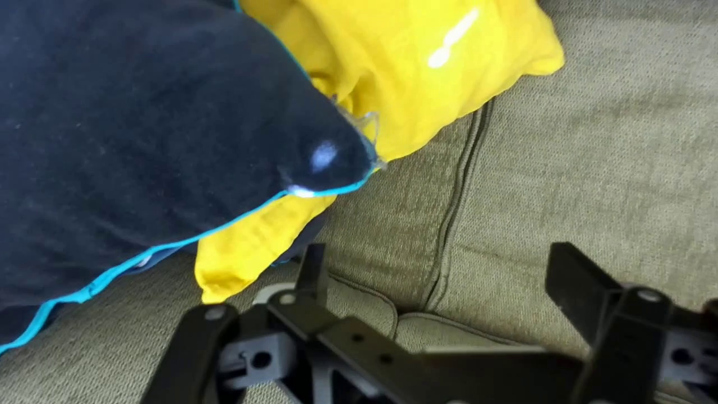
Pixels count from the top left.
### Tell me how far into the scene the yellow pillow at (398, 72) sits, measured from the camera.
31 centimeters, roughly.

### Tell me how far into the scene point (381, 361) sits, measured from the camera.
8 centimeters, roughly.

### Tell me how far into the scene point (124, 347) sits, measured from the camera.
34 centimeters, roughly.

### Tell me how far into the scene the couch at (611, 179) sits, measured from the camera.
41 centimeters, roughly.

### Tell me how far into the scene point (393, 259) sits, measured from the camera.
49 centimeters, roughly.

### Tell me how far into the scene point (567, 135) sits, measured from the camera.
42 centimeters, roughly.

